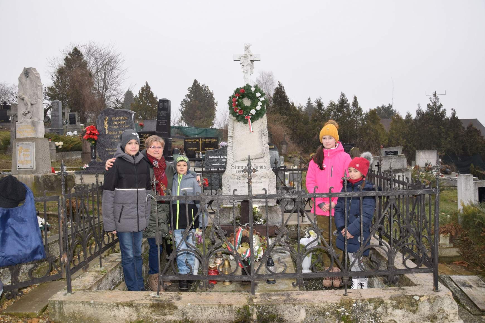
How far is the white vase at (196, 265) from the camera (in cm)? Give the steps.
Endpoints: (196, 257), (194, 274)
True size ≈ 21.4 cm
Size in the image = √((196 - 194)² + (274 - 257)²) = 17 px
Focal length ≈ 330 px
Distance from the camera = focal length × true size / size in the image = 330 × 21.4 / 17 = 415.4 cm
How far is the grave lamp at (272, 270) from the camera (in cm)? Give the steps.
Endpoints: (270, 256), (270, 284)
True size ≈ 32.2 cm
Size in the image = 284 - 256 = 28 px
Distance from the camera = focal length × true size / size in the image = 330 × 32.2 / 28 = 379.5 cm
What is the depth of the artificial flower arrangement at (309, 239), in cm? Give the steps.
Endpoints: (313, 230), (300, 244)
True size ≈ 24.8 cm
Size in the image = √((313 - 300)² + (244 - 230)²) = 19 px
Distance from the camera = focal length × true size / size in the image = 330 × 24.8 / 19 = 430.7 cm
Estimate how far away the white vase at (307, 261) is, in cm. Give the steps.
Endpoints: (309, 253), (309, 272)
True size ≈ 25.2 cm
Size in the image = 272 - 253 = 19 px
Distance from the camera = focal length × true size / size in the image = 330 × 25.2 / 19 = 437.7 cm
